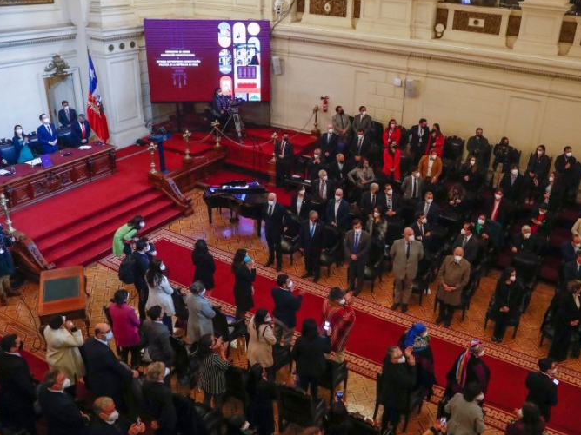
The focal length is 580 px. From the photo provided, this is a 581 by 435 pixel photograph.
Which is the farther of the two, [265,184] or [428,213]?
[265,184]

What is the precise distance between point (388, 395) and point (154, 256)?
487 cm

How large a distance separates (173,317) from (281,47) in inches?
366

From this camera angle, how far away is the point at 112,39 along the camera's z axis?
47.5 ft

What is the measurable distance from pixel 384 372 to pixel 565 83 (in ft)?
27.0

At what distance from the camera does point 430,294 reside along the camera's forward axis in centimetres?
1026

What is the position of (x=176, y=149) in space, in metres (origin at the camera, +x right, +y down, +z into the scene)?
(-2.91, -1.75, 15.16)

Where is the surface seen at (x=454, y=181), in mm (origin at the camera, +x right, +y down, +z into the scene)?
(3749, -837, 12961)

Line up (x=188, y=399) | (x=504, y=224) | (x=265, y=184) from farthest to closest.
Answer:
1. (x=265, y=184)
2. (x=504, y=224)
3. (x=188, y=399)

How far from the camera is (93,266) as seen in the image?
11102 mm

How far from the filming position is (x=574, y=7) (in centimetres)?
1135

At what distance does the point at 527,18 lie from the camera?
38.3ft

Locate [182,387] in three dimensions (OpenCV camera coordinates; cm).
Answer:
(-148, 234, 805)

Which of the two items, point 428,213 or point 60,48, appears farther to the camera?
point 60,48

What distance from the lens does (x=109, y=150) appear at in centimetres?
1350

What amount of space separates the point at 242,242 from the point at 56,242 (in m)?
3.46

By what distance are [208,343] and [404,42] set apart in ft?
30.7

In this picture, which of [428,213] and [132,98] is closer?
[428,213]

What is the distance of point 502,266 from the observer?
10903 mm

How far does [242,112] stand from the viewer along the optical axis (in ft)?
55.9

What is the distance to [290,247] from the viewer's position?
10833 mm

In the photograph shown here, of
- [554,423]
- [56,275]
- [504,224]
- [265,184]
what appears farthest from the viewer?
[265,184]

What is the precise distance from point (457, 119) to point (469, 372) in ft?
26.7
